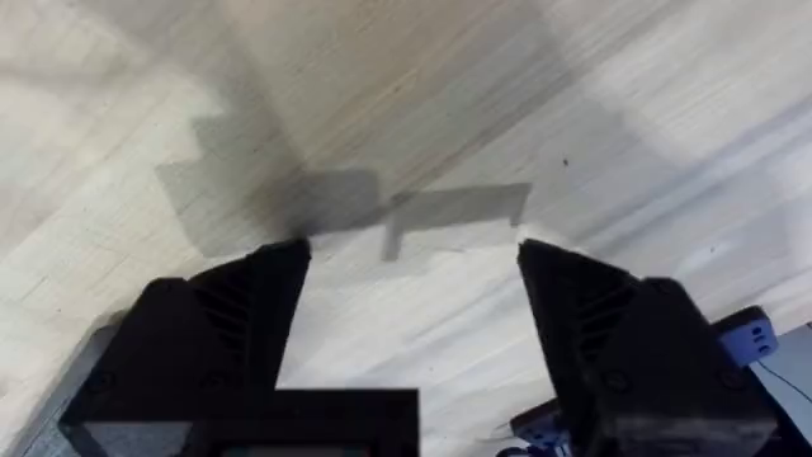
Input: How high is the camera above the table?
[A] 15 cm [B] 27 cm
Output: [A] 15 cm
